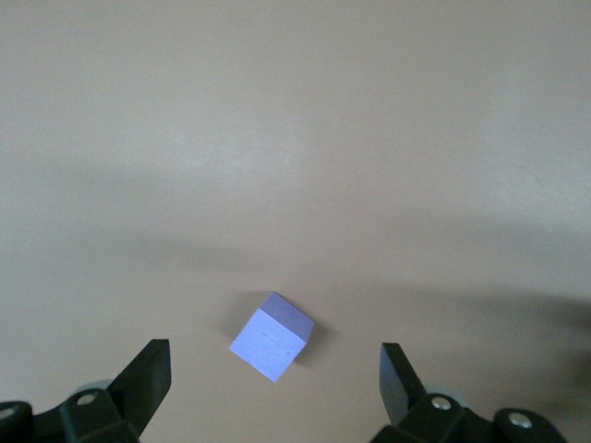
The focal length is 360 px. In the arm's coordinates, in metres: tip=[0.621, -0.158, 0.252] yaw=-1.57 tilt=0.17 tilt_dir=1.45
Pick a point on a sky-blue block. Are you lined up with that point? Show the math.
Sky-blue block: at (278, 331)
Where the gripper would land: (327, 263)
Error right in the image ≈ -0.046 m
Error up in the image ≈ -0.062 m
Image right, in the arm's axes = (cos(yaw), sin(yaw)) = (cos(-1.57), sin(-1.57)) = (0.001, -1.000)
Image up, in the arm's axes = (-sin(yaw), cos(yaw)) = (1.000, 0.001)
Move = error right * image right + error up * image up = -0.046 * (0.001, -1.000) + (-0.062) * (1.000, 0.001) = (-0.062, 0.046) m
New position = tip + move = (0.621, -0.158) + (-0.062, 0.046) = (0.559, -0.112) m
Distance to move = sqrt((-0.062)^2 + 0.046^2) = 0.077 m
Lined up (within 0.02 m)? 0.077 >= 0.02, so no
